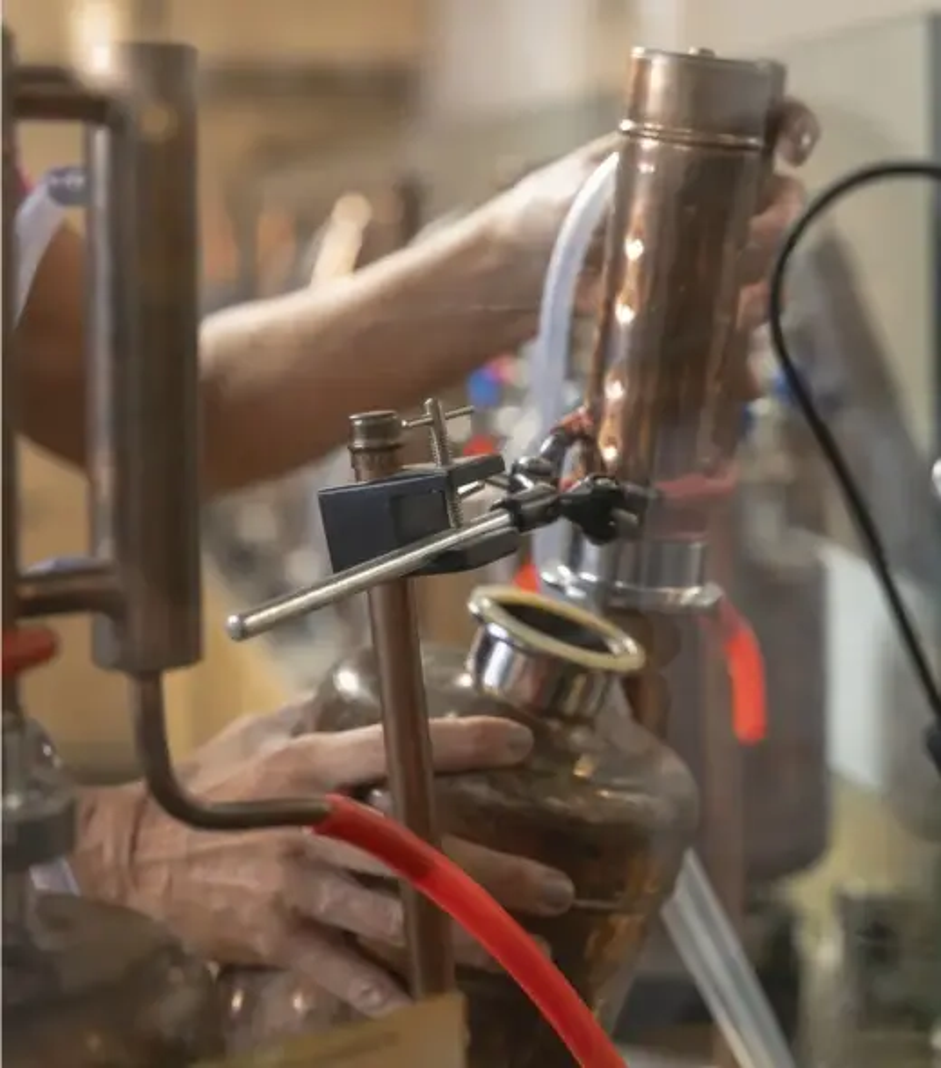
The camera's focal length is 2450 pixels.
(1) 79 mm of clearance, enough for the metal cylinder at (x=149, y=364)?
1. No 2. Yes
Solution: 2
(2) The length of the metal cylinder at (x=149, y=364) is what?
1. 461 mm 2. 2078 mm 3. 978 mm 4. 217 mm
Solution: 4
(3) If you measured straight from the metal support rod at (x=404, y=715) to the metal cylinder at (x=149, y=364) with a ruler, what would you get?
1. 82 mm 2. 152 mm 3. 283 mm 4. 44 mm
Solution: 2
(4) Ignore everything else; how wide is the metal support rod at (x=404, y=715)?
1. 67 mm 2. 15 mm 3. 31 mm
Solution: 2
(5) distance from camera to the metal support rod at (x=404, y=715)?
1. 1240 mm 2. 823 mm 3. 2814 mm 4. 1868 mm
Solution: 2
